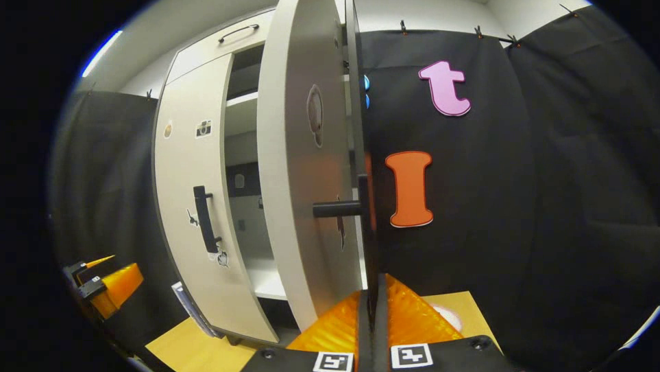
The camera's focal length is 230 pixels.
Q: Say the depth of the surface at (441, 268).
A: 72.4 cm
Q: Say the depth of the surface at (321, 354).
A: 5.9 cm
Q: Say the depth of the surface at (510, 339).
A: 55.3 cm
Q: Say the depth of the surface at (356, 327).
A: 8.3 cm
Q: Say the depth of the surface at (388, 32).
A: 74.1 cm
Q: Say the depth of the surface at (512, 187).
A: 63.8 cm
